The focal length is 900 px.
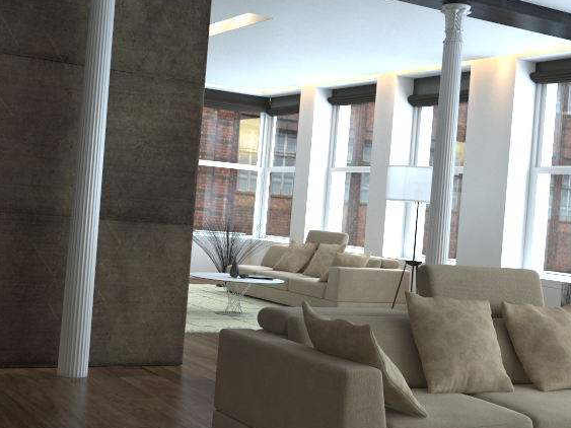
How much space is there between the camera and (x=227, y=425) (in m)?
4.02

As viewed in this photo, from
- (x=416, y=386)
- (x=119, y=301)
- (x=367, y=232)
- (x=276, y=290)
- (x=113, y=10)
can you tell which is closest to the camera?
(x=416, y=386)

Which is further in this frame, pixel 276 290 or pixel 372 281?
pixel 276 290

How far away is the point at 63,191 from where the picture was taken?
5845mm

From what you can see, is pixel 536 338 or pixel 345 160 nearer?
pixel 536 338

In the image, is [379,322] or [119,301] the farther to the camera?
[119,301]

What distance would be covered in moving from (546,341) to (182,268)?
8.93 ft

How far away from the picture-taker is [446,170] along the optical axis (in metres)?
7.19

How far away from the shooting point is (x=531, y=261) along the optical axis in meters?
9.91

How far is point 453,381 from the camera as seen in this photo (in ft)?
13.5

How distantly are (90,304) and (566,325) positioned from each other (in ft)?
9.37

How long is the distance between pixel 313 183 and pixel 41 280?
7706mm

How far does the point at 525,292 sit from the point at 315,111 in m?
8.62

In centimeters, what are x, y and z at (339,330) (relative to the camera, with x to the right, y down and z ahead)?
(21, 45, 351)

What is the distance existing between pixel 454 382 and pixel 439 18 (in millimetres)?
4831

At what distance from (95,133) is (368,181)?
723cm

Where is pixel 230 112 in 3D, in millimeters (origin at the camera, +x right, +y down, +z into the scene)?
(-891, -1654, 14543)

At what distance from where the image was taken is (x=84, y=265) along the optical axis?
5.62 m

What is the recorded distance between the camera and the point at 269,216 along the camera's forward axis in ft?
48.1

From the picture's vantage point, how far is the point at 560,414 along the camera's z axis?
3.96 m

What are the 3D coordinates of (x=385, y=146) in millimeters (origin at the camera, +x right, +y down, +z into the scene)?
(1288, -870, 11655)

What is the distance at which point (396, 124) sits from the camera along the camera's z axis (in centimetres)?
1159

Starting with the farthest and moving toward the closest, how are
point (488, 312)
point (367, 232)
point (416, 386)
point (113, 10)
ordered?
point (367, 232) > point (113, 10) > point (488, 312) > point (416, 386)
